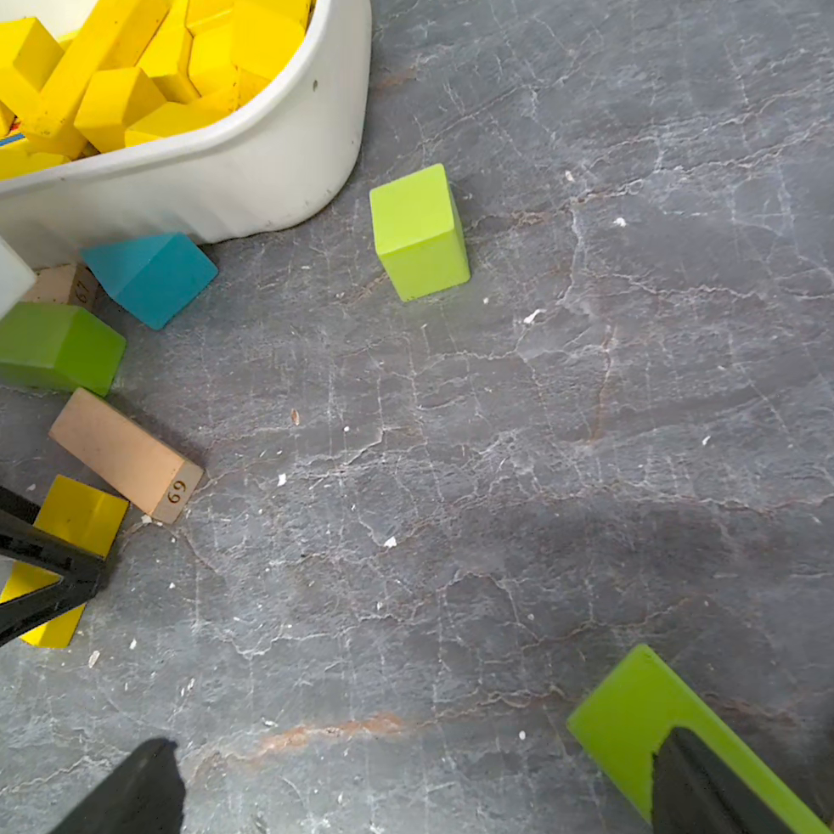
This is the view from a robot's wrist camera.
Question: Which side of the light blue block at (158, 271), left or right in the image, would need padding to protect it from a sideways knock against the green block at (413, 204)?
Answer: right

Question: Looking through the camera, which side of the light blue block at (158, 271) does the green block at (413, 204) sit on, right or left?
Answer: right

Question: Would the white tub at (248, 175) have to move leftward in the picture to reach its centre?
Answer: no

